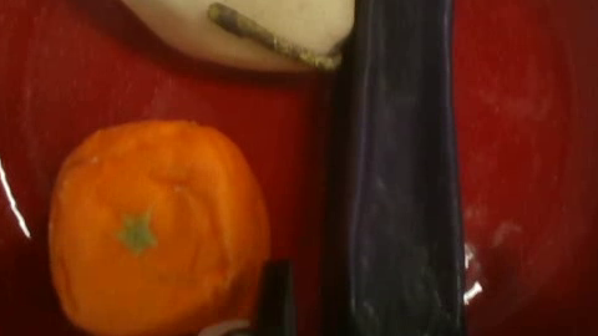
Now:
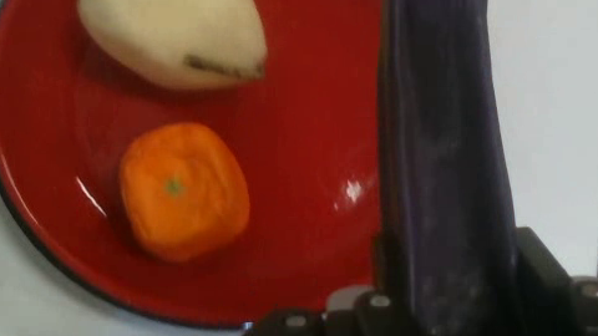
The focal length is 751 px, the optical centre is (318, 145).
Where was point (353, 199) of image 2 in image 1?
hidden
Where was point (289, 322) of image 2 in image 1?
on the gripper
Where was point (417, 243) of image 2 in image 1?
moved
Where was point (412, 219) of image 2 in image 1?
moved
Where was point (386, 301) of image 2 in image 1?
on the gripper
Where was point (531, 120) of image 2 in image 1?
out of view
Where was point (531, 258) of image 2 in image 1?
on the gripper
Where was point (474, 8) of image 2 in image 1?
moved
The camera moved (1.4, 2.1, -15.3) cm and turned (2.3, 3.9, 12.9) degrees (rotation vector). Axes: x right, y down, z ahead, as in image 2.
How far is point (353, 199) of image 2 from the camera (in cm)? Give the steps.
Match in image 1: hidden, so can't triangulate
Depth by eye ≈ 38.9 cm
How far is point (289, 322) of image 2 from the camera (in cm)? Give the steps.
Match in image 1: it moves with the camera, so can't triangulate
Depth by eye ≈ 13.4 cm
